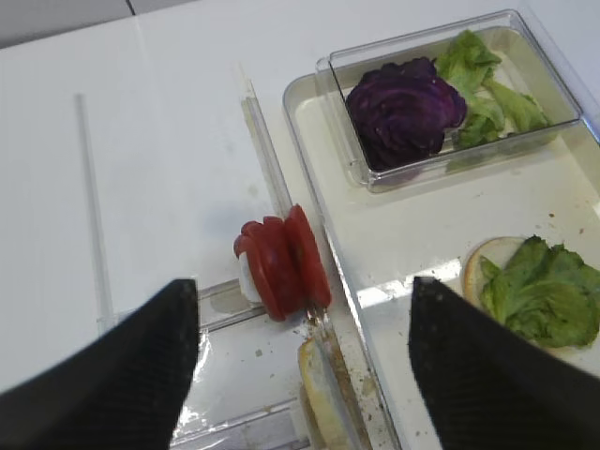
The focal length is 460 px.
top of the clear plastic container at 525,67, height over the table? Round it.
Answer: 5 cm
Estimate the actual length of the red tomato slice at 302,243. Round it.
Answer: 8 cm
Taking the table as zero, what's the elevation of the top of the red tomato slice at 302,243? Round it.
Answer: 6 cm
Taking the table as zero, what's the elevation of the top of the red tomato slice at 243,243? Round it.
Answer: 6 cm
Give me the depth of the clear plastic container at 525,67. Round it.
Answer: 45 cm
